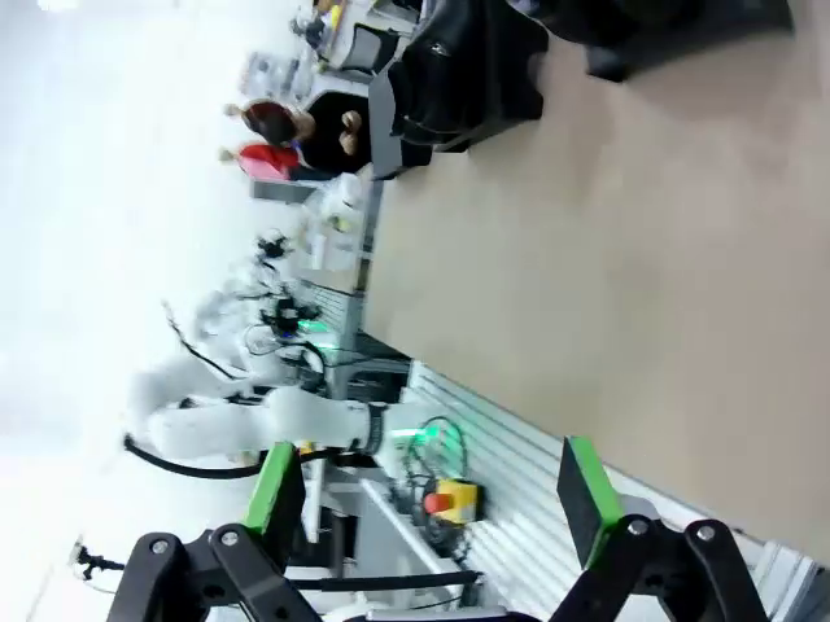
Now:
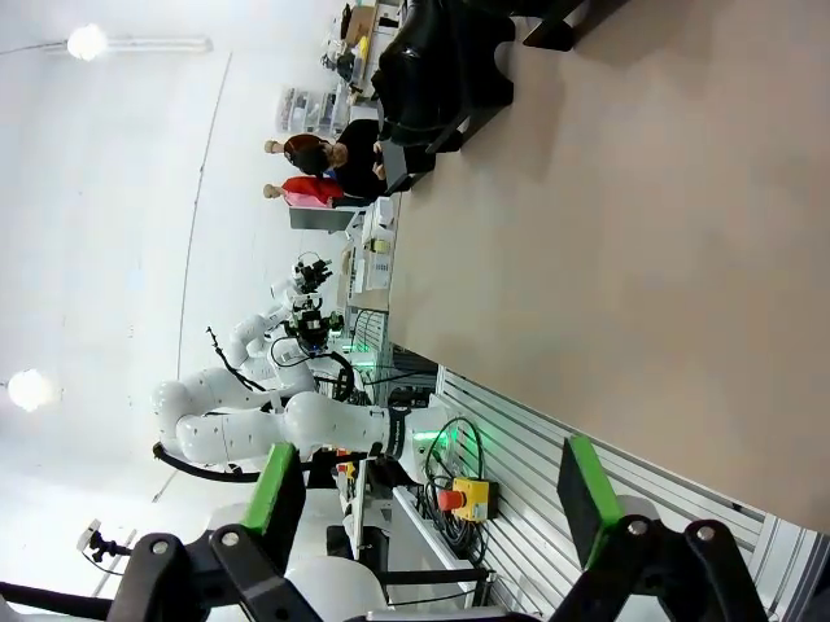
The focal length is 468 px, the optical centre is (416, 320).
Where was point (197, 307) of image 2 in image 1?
[151, 278]
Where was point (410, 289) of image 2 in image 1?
[395, 284]
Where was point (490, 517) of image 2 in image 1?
[476, 519]
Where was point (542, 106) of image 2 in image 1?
[582, 131]
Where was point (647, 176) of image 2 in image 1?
[708, 239]
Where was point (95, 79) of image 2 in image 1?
[57, 35]
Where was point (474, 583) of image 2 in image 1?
[461, 586]
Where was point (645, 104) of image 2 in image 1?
[711, 165]
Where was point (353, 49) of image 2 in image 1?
[323, 17]
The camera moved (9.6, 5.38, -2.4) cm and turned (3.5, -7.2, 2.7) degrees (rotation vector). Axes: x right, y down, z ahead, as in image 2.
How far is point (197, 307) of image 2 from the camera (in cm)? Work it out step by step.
In image 1: (151, 278)
Lens distortion: too large to triangulate
Estimated depth ≈ 457.5 cm
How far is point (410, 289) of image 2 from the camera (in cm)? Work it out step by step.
In image 1: (395, 284)
Lens distortion: small
Without the rotation = (395, 284) rotated by (-3.5, 7.2, -2.7) degrees = (453, 312)
Disparity in x = 453 - 410 = 43 px
Pixels from centre = 453 - 416 = 37 px
Depth = (focal length * move right - pixels from centre * move ahead) / disparity = (468 * 9.6 - 37 * (-2.4)) / 43 = (4492.8 - (-88.8)) / 43 = 4581.6 / 43 = 106.5 cm
